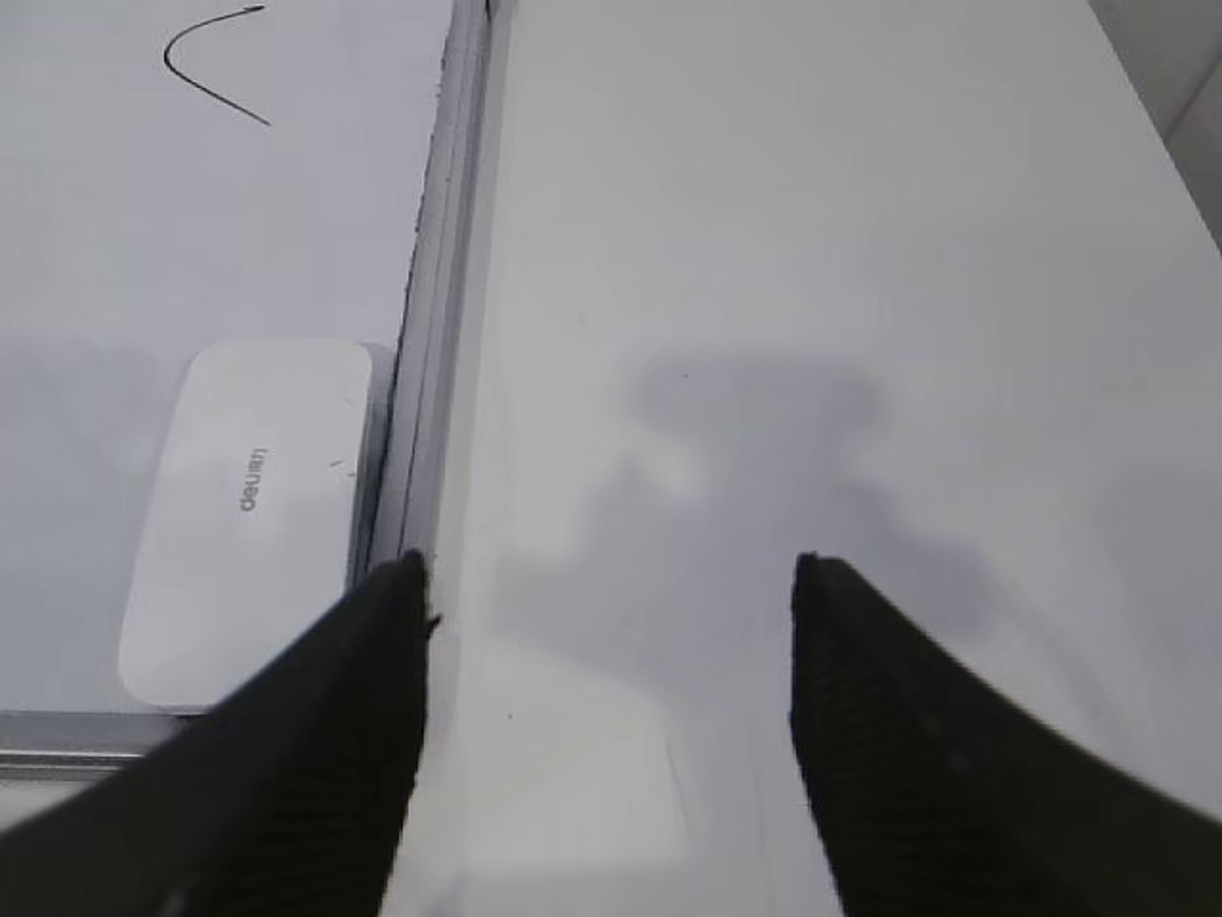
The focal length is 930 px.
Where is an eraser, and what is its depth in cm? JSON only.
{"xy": [245, 512], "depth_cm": 28.7}
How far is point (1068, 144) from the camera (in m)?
0.476
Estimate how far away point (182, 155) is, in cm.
42.5
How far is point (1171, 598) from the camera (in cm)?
33.8
